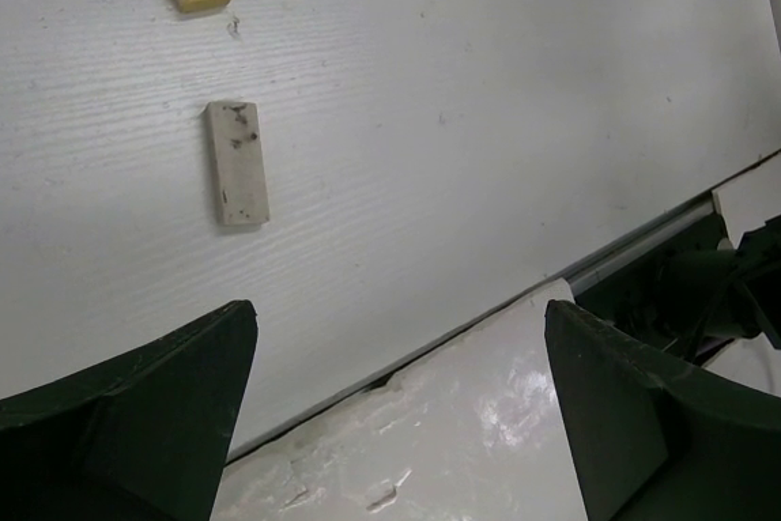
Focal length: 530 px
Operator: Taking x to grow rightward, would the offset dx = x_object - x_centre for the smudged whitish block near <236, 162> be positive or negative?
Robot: Negative
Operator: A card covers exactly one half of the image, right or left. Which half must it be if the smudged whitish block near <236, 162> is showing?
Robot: Right
